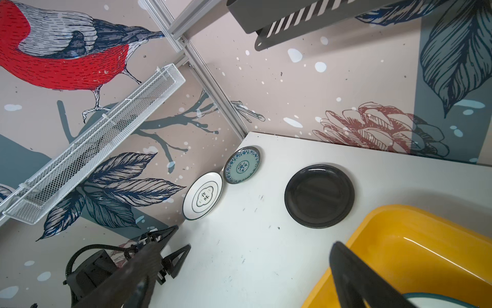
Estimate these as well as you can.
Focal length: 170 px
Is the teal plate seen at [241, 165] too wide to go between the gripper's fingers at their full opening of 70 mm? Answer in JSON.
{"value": true}

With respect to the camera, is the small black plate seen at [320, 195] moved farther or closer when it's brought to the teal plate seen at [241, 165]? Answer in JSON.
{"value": "farther"}

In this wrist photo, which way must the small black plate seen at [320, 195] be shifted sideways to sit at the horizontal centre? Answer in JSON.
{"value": "left"}

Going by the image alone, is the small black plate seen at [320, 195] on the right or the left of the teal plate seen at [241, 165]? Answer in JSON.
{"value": "right"}

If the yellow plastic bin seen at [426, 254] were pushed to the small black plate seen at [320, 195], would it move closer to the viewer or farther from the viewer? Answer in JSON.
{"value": "farther"}

